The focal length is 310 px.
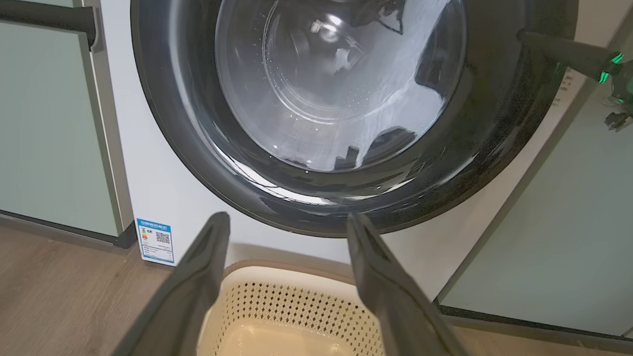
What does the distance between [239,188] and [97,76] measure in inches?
10.17

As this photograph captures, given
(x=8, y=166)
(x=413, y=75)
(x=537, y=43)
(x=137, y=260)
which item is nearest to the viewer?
(x=537, y=43)

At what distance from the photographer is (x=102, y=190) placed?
1.711ft

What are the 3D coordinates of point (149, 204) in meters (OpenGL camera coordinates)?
(-0.300, -0.049, -0.533)

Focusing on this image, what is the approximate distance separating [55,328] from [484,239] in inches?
30.10

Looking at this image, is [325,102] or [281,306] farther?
[281,306]

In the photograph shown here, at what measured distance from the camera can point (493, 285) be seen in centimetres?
59.9

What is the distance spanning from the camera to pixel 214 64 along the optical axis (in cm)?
40.4

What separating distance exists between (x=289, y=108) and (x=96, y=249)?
0.566 meters

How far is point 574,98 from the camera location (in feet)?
1.310

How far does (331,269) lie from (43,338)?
526 millimetres

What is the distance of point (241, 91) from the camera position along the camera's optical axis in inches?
16.86

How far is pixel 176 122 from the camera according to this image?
41.2 cm

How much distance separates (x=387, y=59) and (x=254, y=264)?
383mm

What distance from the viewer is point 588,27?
0.352 metres

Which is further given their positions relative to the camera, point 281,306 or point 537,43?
point 281,306

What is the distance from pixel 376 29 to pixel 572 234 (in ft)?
1.509

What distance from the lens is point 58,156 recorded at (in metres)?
0.485

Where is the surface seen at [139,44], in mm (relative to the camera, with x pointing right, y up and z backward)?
(-211, 159, -349)

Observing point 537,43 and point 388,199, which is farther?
point 388,199

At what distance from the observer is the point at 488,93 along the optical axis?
0.371m

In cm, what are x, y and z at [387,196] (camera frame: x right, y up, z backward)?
(10.0, -2.8, -45.0)

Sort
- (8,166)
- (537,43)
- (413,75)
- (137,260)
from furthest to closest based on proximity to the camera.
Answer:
(137,260) > (8,166) > (413,75) > (537,43)
